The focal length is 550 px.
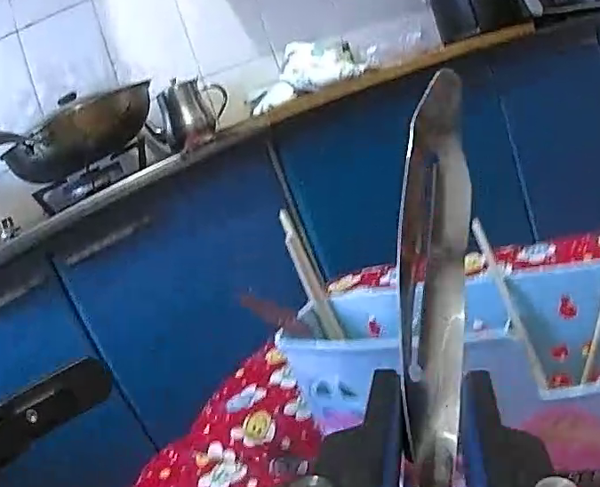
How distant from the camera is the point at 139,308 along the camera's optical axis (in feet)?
2.642

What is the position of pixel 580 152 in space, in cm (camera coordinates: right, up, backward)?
(62.4, 21.2, -110.4)

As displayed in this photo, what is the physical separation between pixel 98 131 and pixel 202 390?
0.473 meters

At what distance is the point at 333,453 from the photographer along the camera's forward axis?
0.304 feet

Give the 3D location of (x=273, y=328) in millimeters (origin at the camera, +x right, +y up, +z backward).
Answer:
(-46, -137, -887)

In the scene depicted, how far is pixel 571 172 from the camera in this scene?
3.616 feet

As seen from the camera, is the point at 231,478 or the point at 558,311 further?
the point at 231,478

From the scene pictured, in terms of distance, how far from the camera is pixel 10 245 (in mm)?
719

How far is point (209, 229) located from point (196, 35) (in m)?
0.668

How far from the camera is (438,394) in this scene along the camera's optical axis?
4.27 inches

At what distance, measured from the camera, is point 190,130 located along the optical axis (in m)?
1.197

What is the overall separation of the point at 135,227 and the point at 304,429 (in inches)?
18.74

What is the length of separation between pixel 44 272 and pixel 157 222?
7.48 inches

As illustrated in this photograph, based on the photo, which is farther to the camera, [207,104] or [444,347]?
[207,104]

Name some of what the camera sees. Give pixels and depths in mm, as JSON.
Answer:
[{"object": "shiny steel knife", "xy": [434, 236], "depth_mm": 116}]

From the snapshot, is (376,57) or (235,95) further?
(235,95)

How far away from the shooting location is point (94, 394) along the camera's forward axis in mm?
204

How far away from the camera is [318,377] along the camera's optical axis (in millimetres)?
298
